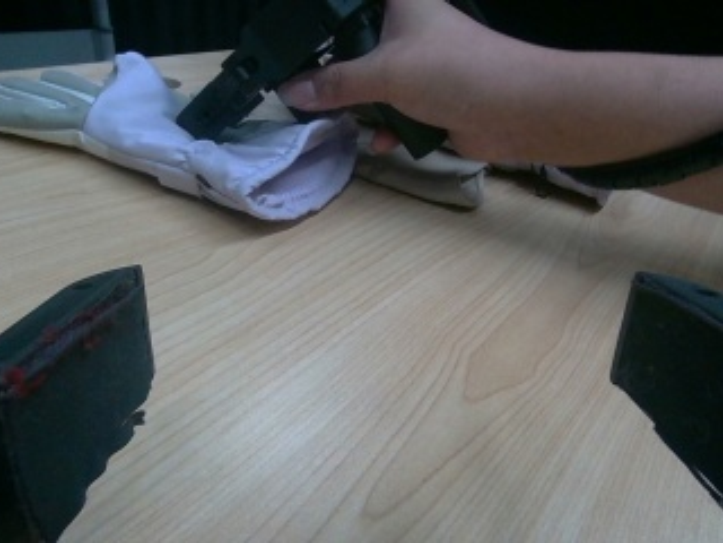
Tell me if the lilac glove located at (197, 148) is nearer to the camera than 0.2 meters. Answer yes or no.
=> no
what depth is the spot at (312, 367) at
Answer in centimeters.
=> 17.7 centimeters
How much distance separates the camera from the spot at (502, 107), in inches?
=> 9.3 inches
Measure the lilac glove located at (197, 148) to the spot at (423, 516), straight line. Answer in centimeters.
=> 20.2 centimeters
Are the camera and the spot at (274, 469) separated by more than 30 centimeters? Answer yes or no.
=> no
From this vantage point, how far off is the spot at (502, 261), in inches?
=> 10.2 inches
